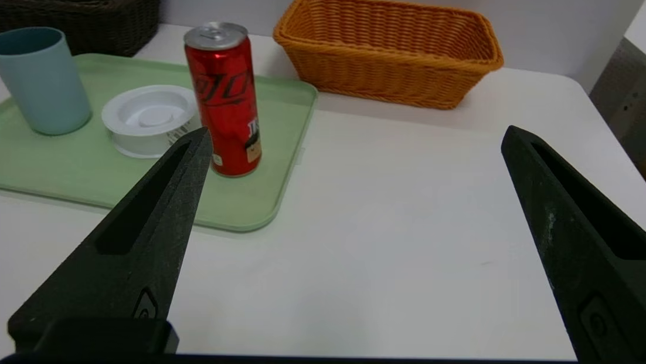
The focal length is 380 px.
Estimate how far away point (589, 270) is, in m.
0.076
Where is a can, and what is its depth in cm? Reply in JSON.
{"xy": [217, 41], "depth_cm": 31.9}
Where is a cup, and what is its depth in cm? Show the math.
Position in the image: (21, 57)
Endpoints: (20, 29), (59, 134)
Apparent size = √((59 - 20)² + (134 - 29)²) = 112 px
Real size ≈ 12.0 cm
Depth = focal length × real size / apparent size = 380 × 12.0 / 112 = 40.7 cm
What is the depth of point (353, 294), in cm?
31.4
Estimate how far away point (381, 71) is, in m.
0.493
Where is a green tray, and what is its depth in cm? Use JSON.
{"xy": [68, 166], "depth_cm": 40.6}
